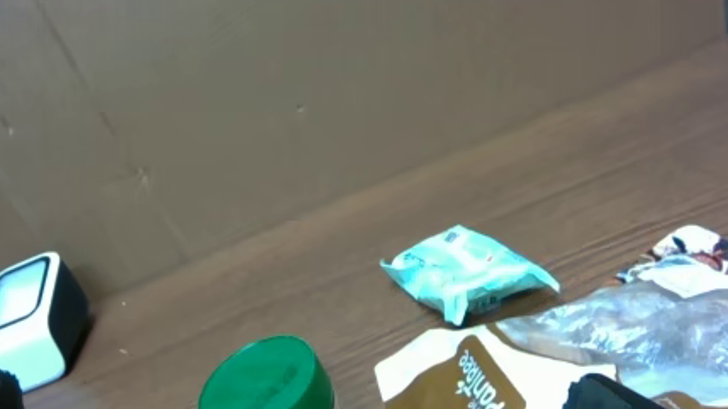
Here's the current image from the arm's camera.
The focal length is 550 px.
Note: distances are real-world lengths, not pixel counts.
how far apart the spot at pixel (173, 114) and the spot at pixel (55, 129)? 13.0 cm
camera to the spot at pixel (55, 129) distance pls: 56.3 cm
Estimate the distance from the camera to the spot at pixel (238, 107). 58.8 cm
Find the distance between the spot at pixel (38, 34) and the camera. 52.2 cm
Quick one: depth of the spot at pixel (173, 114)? 57.9 cm
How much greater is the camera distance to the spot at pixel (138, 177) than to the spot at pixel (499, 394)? 33.0 cm
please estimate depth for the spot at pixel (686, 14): 63.4 cm
